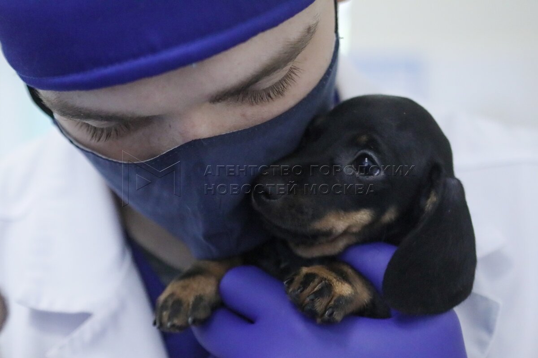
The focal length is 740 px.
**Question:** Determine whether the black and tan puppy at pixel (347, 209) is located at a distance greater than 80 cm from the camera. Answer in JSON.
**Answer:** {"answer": false}

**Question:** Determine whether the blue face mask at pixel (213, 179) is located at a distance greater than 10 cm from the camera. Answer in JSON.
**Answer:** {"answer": true}

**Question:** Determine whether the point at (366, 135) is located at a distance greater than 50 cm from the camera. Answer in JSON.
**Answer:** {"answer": false}

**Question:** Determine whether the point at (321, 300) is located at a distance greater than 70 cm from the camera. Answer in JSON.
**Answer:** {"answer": false}

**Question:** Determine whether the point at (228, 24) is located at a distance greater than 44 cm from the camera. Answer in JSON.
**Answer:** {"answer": false}

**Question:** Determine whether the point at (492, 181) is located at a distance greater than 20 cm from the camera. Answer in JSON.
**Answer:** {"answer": true}

